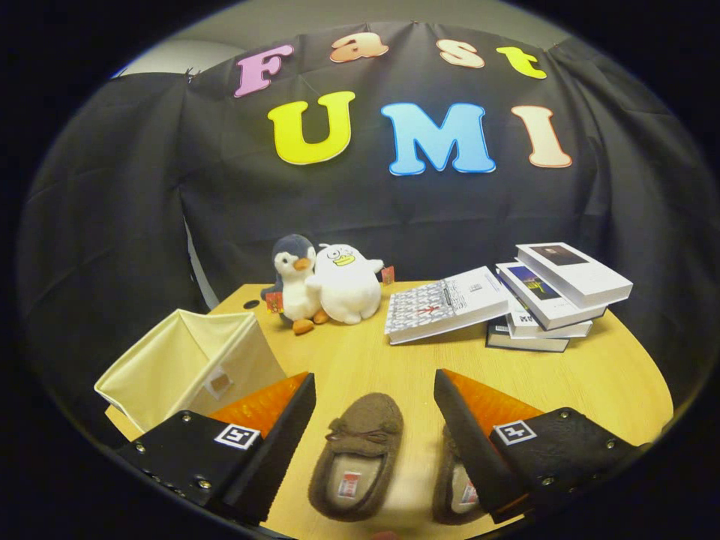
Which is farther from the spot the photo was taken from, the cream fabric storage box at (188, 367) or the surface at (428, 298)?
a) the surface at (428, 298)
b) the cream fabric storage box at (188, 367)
a) the surface at (428, 298)

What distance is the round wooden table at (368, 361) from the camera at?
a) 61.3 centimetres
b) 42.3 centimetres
b) 42.3 centimetres

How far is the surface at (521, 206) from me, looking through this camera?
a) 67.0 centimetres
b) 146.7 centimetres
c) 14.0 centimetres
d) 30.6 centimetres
a) 67.0 centimetres

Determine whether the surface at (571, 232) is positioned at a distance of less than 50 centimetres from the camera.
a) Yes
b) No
b) No

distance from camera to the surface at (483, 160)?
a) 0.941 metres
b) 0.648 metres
b) 0.648 metres

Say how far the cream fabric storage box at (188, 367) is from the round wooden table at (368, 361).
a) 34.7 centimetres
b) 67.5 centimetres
a) 34.7 centimetres

